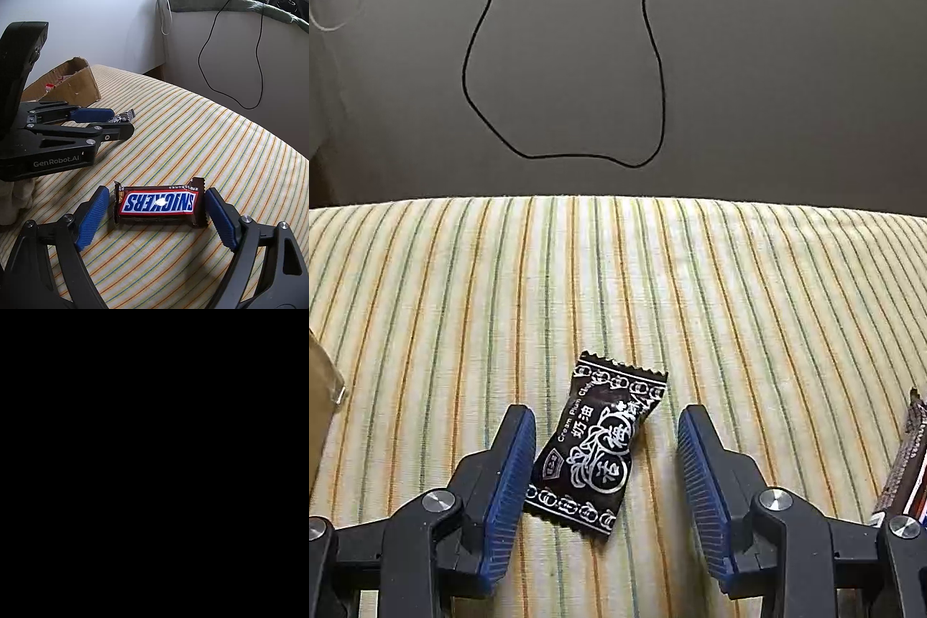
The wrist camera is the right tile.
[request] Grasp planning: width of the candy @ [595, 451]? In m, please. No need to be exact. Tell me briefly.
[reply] Edge to edge, the candy @ [595, 451] spans 0.02 m.
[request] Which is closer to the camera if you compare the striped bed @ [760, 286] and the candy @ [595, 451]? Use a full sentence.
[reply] Out of the striped bed @ [760, 286] and the candy @ [595, 451], closest to the camera is the candy.
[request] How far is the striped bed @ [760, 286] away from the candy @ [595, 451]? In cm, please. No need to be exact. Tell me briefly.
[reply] The striped bed @ [760, 286] and the candy @ [595, 451] are 10 cm apart.
